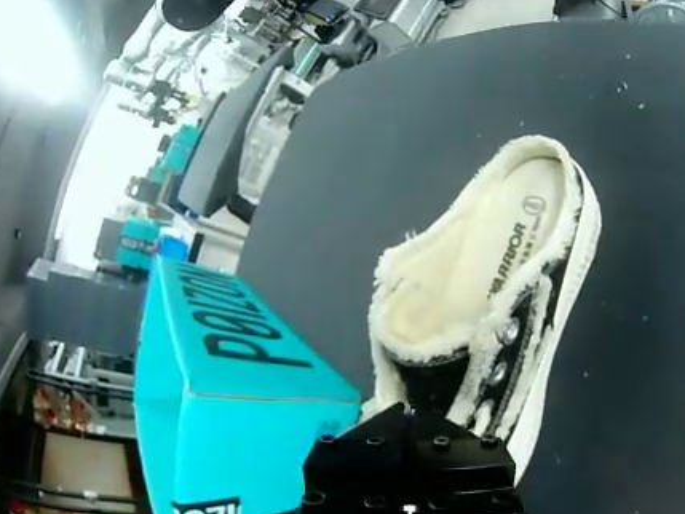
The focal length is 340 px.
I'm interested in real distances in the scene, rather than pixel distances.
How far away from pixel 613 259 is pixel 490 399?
0.12m

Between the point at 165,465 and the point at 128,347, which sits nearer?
the point at 165,465

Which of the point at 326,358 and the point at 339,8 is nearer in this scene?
the point at 339,8

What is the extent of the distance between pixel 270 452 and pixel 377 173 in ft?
0.95

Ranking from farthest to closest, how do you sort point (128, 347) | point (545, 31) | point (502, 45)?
point (128, 347) > point (502, 45) > point (545, 31)

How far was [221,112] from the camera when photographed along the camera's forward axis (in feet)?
5.70

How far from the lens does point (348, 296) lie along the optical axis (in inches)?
13.09

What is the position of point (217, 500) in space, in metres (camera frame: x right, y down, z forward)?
(-0.110, 0.185, 0.204)

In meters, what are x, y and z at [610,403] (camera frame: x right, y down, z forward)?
(0.145, 0.080, 0.130)

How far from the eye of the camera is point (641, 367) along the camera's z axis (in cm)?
12.2

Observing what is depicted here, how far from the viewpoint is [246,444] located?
0.703 ft

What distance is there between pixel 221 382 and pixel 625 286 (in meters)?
0.26

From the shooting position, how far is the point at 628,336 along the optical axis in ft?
0.44

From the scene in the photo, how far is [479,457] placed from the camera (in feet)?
0.23

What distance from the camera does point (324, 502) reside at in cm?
6.4

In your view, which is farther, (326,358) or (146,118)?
(146,118)

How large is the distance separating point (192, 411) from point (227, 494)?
88 mm

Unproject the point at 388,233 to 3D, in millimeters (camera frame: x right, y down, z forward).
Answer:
(43, -22, 313)

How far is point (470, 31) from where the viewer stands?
1418mm

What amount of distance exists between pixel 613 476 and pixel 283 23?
4.32 metres

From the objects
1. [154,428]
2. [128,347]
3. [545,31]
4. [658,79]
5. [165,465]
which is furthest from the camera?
[128,347]

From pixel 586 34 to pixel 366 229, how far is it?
0.976 ft

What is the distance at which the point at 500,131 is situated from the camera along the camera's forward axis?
0.25m
